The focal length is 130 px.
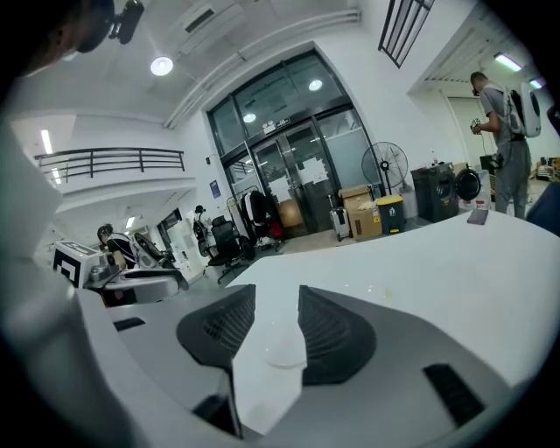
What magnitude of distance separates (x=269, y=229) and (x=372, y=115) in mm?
3131

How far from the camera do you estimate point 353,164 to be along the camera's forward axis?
7.933 ft

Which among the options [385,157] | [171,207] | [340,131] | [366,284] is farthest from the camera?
[171,207]

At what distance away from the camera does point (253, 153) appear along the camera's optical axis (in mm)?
3051

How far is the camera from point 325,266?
1.442ft

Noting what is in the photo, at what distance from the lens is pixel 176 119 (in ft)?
9.69

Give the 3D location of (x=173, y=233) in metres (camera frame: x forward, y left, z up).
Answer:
(4.505, 4.267, -0.508)

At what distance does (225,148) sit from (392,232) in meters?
4.36

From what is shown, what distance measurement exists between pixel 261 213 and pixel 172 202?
3.94 meters

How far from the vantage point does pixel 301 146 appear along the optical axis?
2651 mm

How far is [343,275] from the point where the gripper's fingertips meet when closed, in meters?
0.34

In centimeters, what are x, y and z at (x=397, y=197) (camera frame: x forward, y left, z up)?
(158.7, -180.1, 35.5)

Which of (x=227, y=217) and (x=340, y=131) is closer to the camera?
(x=340, y=131)

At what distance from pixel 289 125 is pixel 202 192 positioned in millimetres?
2974

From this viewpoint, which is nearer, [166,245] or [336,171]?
[336,171]

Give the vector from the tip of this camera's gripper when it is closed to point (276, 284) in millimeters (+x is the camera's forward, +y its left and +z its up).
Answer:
(333, 3, -174)

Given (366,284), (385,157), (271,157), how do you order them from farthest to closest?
(271,157), (385,157), (366,284)

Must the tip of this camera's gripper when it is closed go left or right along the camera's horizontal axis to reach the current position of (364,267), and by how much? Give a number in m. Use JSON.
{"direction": "right", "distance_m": 0.267}

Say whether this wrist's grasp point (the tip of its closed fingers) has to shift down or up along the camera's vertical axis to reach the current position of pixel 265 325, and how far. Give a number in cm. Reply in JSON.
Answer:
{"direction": "down", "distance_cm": 21.0}

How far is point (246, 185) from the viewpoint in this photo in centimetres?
332.6

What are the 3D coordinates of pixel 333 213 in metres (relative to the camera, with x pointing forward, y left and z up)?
(2.084, -0.906, 0.126)

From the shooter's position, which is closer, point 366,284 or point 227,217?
point 366,284

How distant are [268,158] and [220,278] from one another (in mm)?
2833

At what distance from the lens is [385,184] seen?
7.101 ft

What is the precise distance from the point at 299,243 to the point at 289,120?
276.0 centimetres

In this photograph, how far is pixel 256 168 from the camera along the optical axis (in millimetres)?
3076

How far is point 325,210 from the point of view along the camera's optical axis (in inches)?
112.03
